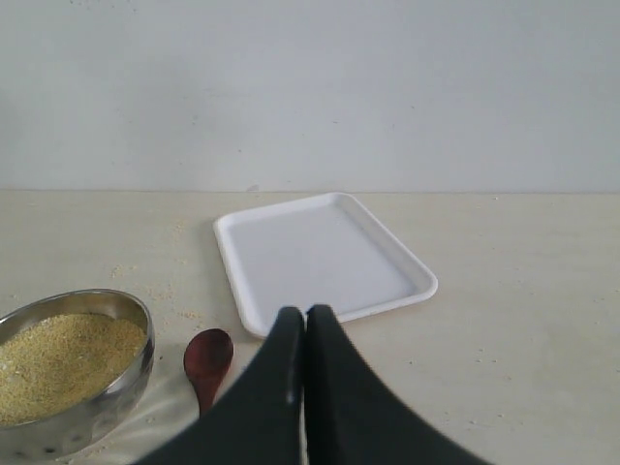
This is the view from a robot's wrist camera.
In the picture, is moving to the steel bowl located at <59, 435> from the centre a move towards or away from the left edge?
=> towards
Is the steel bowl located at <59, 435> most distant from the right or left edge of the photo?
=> right
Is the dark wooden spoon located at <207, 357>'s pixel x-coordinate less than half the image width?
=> yes
